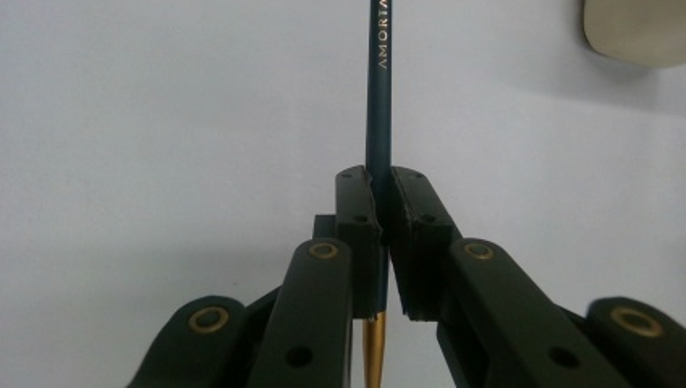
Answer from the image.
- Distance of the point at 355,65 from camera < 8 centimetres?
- no
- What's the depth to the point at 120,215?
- 15.7 centimetres
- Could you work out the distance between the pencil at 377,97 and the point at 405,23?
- 11.4 centimetres
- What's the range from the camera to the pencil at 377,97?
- 10.5 centimetres
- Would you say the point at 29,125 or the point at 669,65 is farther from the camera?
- the point at 669,65
